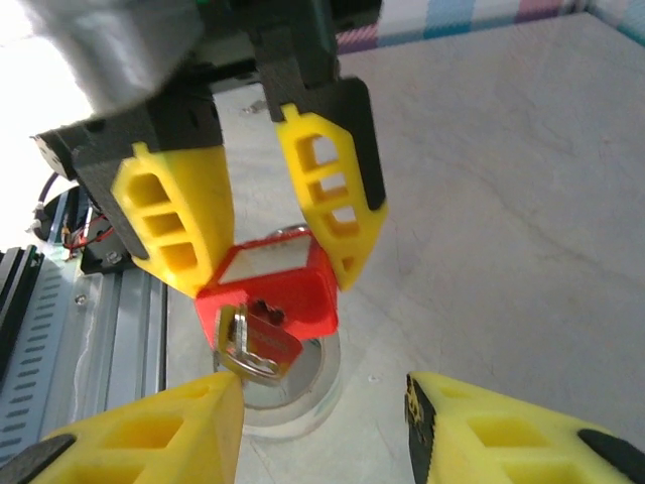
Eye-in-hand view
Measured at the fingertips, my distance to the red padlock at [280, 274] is 0.03 m.
